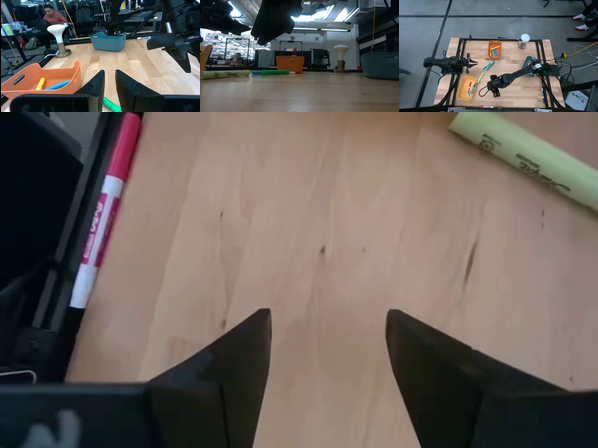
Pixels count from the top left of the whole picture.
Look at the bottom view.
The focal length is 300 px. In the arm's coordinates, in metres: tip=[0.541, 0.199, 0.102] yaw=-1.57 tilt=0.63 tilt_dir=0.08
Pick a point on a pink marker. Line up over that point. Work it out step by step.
Pink marker: pixel (104, 215)
Spot straight below the gripper: (323, 345)
Gap right in the image ≈ -0.144 m
Gap up in the image ≈ 0.083 m
Image right, in the arm's axes = (cos(yaw), sin(yaw)) = (cos(-1.57), sin(-1.57)) = (0.001, -1.000)
Image up, in the arm's axes = (-sin(yaw), cos(yaw)) = (1.000, 0.001)
Move = gap right × image right + gap up × image up = -0.144 × (0.001, -1.000) + 0.083 × (1.000, 0.001) = (0.083, 0.144) m
New position = tip + move = (0.541, 0.199) + (0.083, 0.144) = (0.624, 0.343) m
Distance to move = √(0.083² + 0.144²) = 0.166 m
Lined up before the move (within 0.02 m)? 0.166 ≥ 0.02, so no
